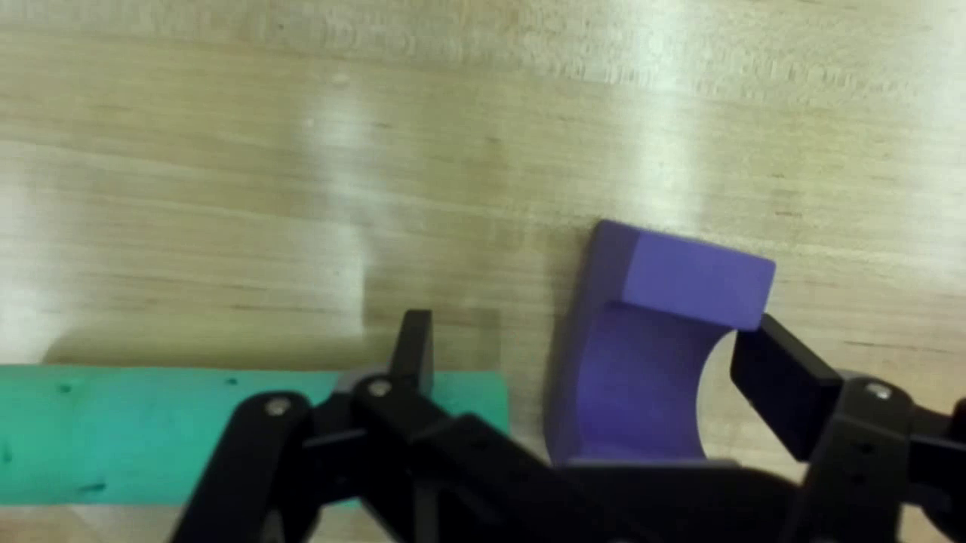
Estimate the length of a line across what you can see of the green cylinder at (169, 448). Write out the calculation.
Actual size: about 3.7 cm
Endpoints: (169, 368), (169, 504)
Apparent size = 504 - 368 = 136 px
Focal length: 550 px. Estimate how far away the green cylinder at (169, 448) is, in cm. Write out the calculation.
Distance = focal length * actual size / apparent size = 550 * 3.7 / 136 = 15.0 cm
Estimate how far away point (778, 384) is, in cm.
13.6
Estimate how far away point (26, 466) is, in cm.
14.3
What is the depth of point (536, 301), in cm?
17.9
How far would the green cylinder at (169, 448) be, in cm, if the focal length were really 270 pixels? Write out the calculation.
Distance = focal length * actual size / apparent size = 270 * 3.7 / 136 = 7.3 cm
